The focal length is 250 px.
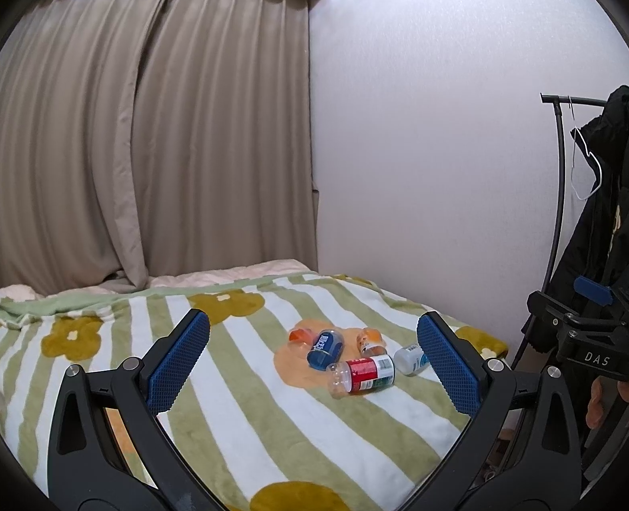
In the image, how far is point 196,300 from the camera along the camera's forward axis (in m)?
0.684

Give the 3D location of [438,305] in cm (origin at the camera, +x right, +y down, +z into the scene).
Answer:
(45.8, 18.7, 81.9)

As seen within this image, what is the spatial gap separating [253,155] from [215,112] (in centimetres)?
29.2

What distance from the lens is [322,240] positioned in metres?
1.315

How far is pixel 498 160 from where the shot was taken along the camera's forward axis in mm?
558

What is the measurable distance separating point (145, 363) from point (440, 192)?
0.879 m

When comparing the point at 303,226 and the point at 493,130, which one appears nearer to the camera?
the point at 493,130

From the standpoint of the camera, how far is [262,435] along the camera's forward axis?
30.1cm

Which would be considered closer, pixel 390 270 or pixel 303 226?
pixel 390 270

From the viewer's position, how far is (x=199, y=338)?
0.096m

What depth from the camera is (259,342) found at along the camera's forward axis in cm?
54.2

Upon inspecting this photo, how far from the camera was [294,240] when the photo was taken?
1334mm

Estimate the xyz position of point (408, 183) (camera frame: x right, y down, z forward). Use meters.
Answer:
(0.352, -0.266, 0.849)

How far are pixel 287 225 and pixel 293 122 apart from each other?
565 mm

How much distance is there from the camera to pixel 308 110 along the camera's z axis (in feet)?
3.954

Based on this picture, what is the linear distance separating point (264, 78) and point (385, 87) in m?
0.648

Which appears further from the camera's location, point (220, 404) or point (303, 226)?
point (303, 226)
